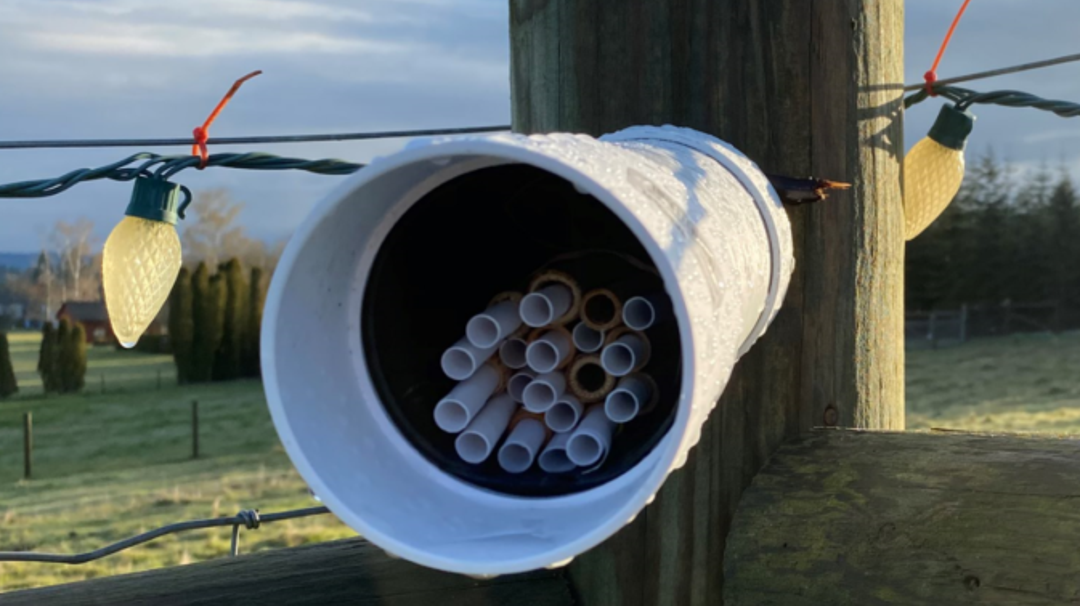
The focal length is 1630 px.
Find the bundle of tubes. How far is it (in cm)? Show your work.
Location: (549, 377)
Endpoints: (453, 433), (655, 308)
Apparent span = sqrt((655 - 453)**2 + (433 - 308)**2) = 238 px
Actual span ~ 7.1 cm
Distance = focal length * actual span / apparent span = 1630 * 7.1 / 238 = 48.6 cm
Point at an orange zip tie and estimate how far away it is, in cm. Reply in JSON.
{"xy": [947, 39], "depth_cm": 67.9}
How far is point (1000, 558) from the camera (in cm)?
51.0
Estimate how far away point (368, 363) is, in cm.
46.7
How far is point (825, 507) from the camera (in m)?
0.55
